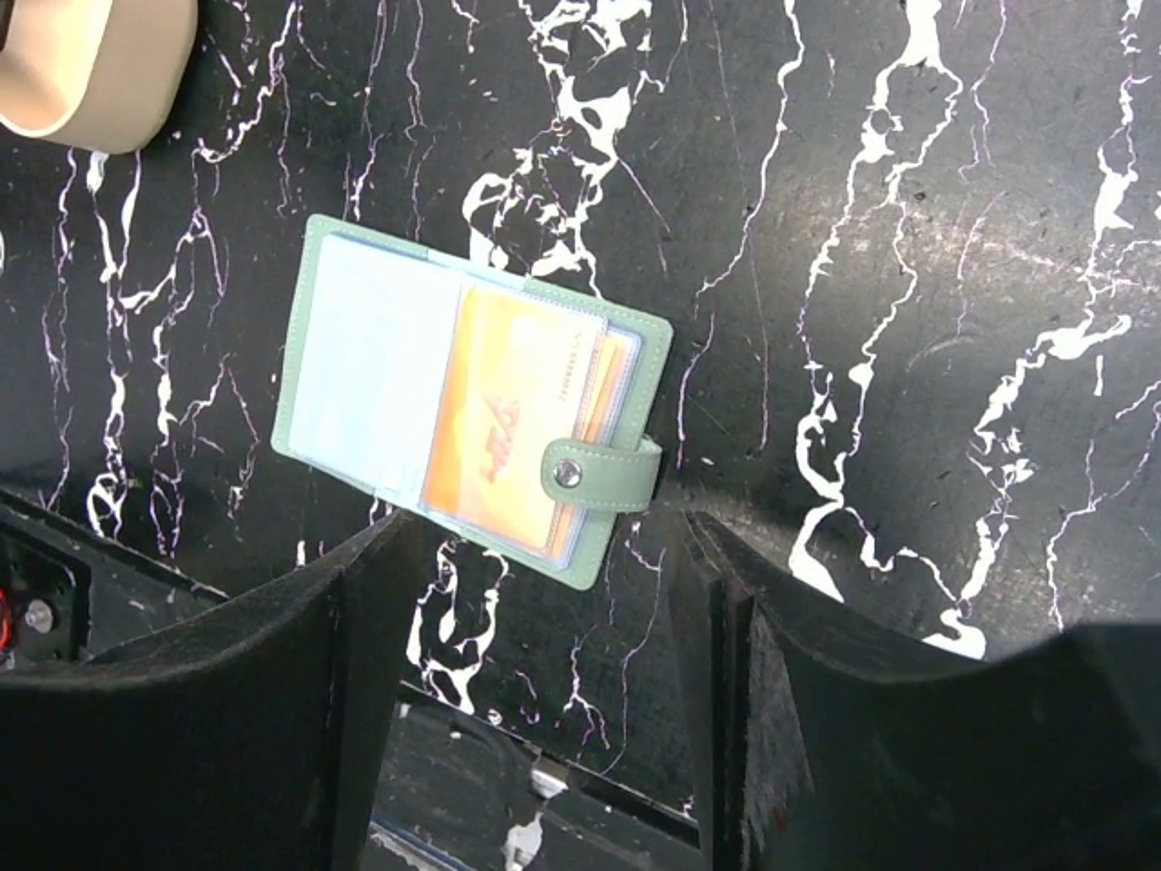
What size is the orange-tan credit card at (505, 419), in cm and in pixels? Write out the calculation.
Real size: about 8.8 cm
Endpoints: (478, 526), (537, 300)
Size in pixels = sqrt((537 - 478)^2 + (526 - 300)^2) = 234 px
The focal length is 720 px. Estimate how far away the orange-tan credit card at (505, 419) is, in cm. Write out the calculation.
Distance from the camera = focal length * real size / size in pixels = 720 * 8.8 / 234 = 27.1 cm
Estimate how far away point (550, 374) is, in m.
0.254
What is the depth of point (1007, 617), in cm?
21.8
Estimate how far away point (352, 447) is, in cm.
29.6
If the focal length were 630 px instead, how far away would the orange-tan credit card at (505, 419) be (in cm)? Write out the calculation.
Distance from the camera = focal length * real size / size in pixels = 630 * 8.8 / 234 = 23.7 cm
